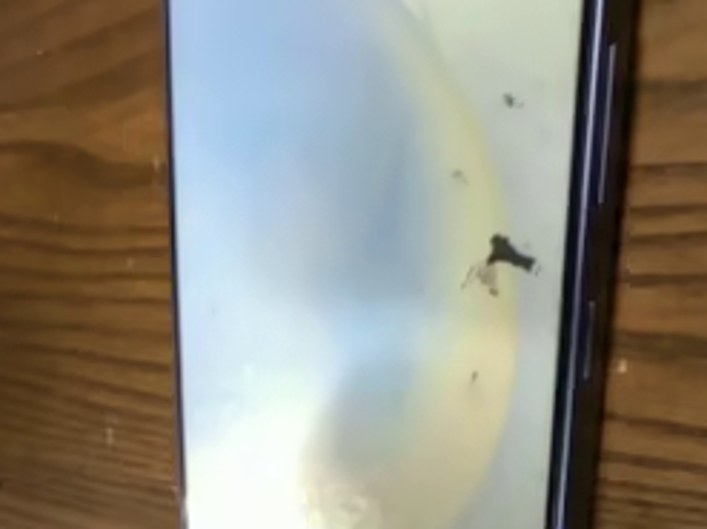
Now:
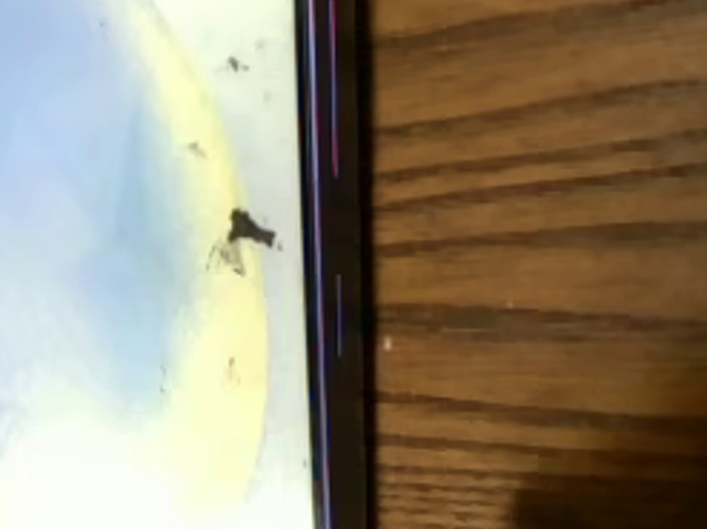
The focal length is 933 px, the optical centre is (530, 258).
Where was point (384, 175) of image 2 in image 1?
[637, 210]
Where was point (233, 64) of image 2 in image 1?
[508, 101]
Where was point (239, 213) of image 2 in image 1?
[499, 238]
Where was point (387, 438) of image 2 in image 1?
[613, 455]
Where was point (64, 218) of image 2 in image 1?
[313, 229]
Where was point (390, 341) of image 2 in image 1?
[626, 365]
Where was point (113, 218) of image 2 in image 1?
[365, 233]
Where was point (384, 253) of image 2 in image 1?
[630, 282]
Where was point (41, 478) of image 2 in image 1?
[260, 466]
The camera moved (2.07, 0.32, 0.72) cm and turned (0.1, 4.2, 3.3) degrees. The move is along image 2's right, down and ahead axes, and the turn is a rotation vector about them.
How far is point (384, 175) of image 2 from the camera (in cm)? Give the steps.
Same point in image 1: (637, 210)
Lens distortion: small
With the camera's turn undone = (637, 210) rotated by (-0.1, -4.2, -3.3) degrees = (565, 208)
Shift in x = 565 − 384 = 181 px
Pixels from centre = 565 − 530 = 35 px
Depth = (focal length × move right − pixels from centre × move ahead) ÷ shift = (933 × 2.07 − 35 × 0.72) ÷ 181 = (1931.31 − 25.2) ÷ 181 = 1906.11 ÷ 181 = 10.5 cm
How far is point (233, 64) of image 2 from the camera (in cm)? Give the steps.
Same point in image 1: (508, 101)
Lens distortion: small
With the camera's turn undone = (508, 101) rotated by (-0.1, -4.2, -3.3) degrees = (430, 105)
Shift in x = 430 − 233 = 197 px
Pixels from centre = 430 − 530 = -100 px
Depth = (focal length × move right − pixels from centre × move ahead) ÷ shift = (933 × 2.07 − (-100) × 0.72) ÷ 197 = (1931.31 − (-72)) ÷ 197 = 2003.31 ÷ 197 = 10.2 cm
